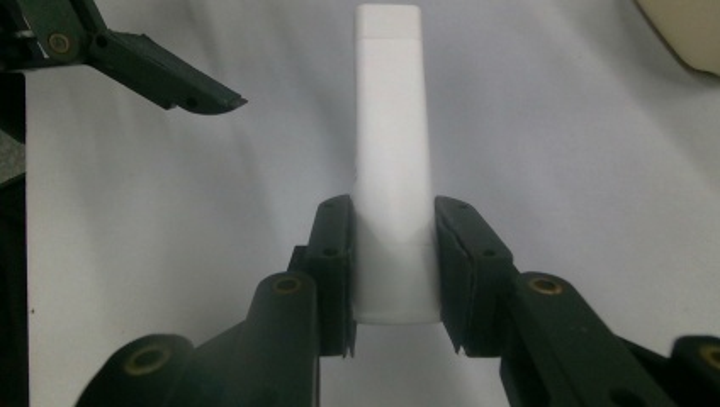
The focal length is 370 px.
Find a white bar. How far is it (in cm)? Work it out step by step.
Location: (396, 297)
Edge pixels: (357, 164), (428, 164)
Apparent span = 428 − 357 = 71 px
Actual span ≈ 1.6 cm
Depth = focal length × actual span / apparent span = 370 × 1.6 / 71 = 8.3 cm
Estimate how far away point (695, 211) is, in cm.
14.3
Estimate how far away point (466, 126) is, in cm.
16.5
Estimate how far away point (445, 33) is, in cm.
18.2
